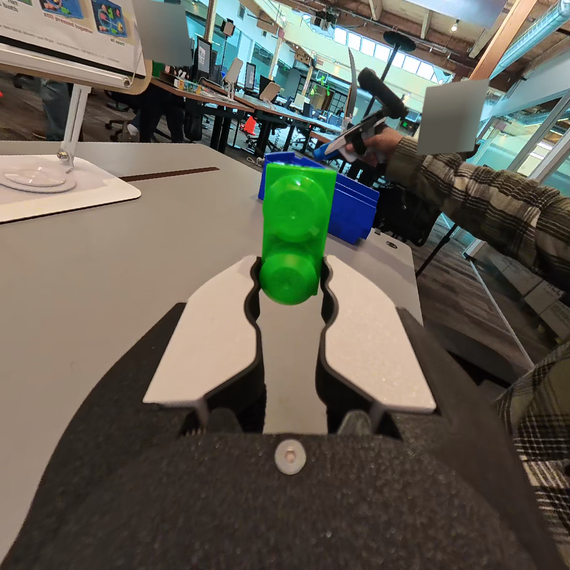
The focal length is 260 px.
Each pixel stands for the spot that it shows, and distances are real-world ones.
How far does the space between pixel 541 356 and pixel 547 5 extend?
4253 mm

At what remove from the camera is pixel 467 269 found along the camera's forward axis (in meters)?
3.416

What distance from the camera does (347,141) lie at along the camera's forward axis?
0.553m

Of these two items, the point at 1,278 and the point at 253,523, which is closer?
the point at 253,523

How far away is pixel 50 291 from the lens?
0.251 m

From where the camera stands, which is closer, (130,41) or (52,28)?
(52,28)

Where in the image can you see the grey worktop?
[101,287]

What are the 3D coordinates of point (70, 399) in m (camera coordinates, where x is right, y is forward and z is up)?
(-0.150, 0.191, -0.080)

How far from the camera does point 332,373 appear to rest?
0.070 m

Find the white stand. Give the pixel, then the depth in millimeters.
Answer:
(70, 127), 393 millimeters

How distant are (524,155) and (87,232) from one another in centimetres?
546.7

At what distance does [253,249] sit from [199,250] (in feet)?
0.303

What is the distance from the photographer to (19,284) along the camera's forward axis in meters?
0.246

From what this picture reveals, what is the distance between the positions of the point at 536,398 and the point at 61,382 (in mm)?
485

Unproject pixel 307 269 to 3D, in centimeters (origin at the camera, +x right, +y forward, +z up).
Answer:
(1.0, 11.4, 0.8)

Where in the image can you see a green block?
(296,223)

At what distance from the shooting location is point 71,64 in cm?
30.9

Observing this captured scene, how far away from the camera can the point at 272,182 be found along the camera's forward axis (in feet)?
0.378

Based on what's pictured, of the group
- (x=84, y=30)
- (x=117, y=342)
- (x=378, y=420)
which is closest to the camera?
(x=378, y=420)

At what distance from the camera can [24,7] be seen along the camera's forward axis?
0.850 feet
